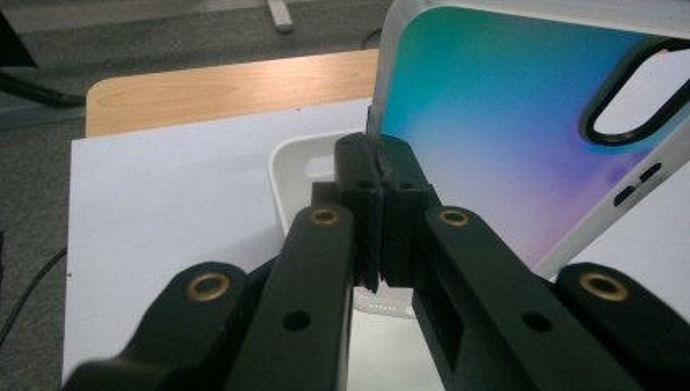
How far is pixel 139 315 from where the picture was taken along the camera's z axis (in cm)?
24.1

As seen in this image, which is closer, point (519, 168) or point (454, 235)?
point (454, 235)

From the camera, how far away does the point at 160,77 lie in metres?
0.381

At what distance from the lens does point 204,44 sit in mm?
1314

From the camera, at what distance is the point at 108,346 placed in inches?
9.02

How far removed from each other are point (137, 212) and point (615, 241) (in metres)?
0.424

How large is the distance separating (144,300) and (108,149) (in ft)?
0.480

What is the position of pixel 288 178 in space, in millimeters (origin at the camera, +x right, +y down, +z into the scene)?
(-39, -12, 244)

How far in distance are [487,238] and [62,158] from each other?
1268 millimetres

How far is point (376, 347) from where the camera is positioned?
251 millimetres

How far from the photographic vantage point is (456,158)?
0.129 meters

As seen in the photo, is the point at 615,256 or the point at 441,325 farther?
the point at 615,256

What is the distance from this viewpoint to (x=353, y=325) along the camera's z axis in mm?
256

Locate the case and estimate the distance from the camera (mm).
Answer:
(523, 123), 114 mm

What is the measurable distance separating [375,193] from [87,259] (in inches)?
10.35

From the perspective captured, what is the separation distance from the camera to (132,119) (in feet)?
1.156

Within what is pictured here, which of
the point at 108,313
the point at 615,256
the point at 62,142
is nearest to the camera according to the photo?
the point at 108,313

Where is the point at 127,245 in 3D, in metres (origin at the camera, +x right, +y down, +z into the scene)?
(-0.164, 0.037, 0.264)
